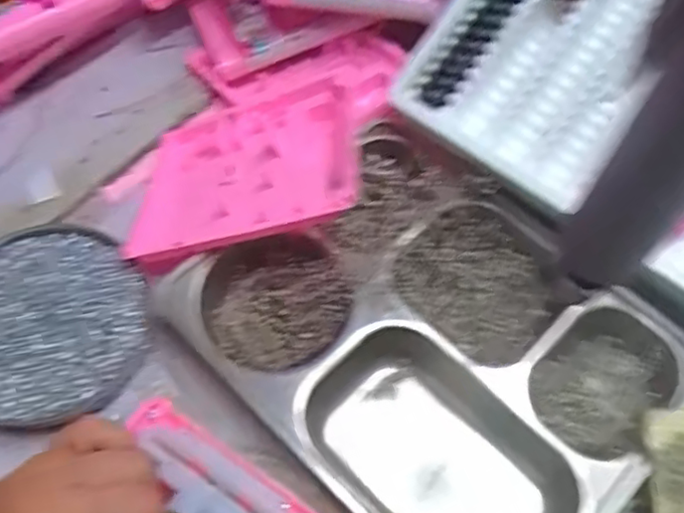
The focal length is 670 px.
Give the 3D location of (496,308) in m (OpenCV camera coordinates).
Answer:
(0.100, 0.034, 0.432)

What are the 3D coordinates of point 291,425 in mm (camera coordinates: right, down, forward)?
(-29, 96, 380)

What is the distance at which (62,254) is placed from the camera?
44.9 centimetres

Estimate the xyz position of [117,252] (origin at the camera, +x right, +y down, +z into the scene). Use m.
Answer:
(-0.149, -0.003, 0.444)

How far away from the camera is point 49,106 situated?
0.532 m

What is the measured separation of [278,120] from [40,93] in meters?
0.212

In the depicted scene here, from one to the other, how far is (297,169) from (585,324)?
0.694ft

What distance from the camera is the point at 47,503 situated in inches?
11.21

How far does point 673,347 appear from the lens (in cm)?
40.2

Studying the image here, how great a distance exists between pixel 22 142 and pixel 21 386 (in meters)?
0.207

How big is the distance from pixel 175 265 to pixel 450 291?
0.591 feet

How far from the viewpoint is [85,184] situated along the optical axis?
19.80 inches

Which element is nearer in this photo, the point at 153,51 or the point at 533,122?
the point at 533,122

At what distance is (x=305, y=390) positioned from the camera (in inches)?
15.60

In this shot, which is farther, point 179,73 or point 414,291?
point 179,73

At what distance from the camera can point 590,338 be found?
43.0 centimetres

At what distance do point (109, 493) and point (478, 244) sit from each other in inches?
10.87

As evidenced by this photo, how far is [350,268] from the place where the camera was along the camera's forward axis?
431 millimetres

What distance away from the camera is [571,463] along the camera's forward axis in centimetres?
36.8

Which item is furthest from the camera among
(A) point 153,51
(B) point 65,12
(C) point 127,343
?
(A) point 153,51

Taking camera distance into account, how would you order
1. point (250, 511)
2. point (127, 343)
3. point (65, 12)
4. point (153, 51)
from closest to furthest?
point (250, 511)
point (127, 343)
point (65, 12)
point (153, 51)

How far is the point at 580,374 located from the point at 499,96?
0.632ft
